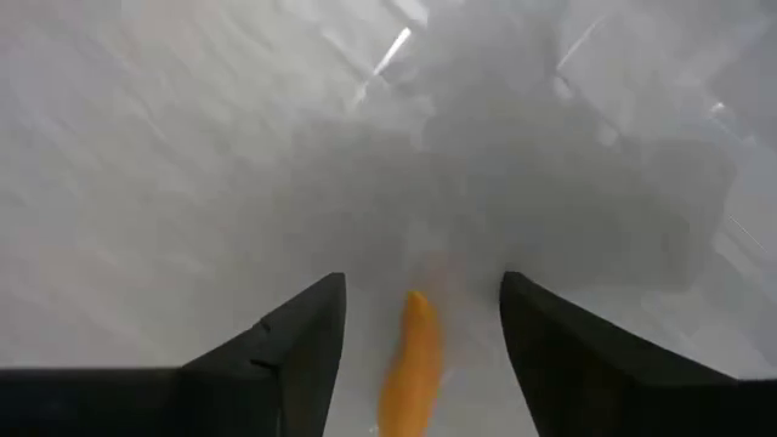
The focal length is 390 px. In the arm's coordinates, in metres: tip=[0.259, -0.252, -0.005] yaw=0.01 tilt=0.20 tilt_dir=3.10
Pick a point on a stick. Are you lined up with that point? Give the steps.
Stick: at (413, 362)
Spot straight below the gripper: (426, 287)
Error right in the picture: about -0.003 m
Error up in the picture: about -0.022 m
Picture right, in the arm's axes = (cos(yaw), sin(yaw)) = (cos(0.01), sin(0.01)) = (1.000, 0.010)
Picture up, in the arm's axes = (-sin(yaw), cos(yaw)) = (-0.010, 1.000)
Move = error right * picture right + error up * picture up = -0.003 * (1.000, 0.010) + (-0.022) * (-0.010, 1.000) = (-0.003, -0.022) m
Target = tip + move = (0.259, -0.252) + (-0.003, -0.022) = (0.256, -0.274) m
Distance to move = sqrt((-0.003)^2 + (-0.022)^2) = 0.022 m
Lined up (within 0.02 m)? 0.022 >= 0.02, so no
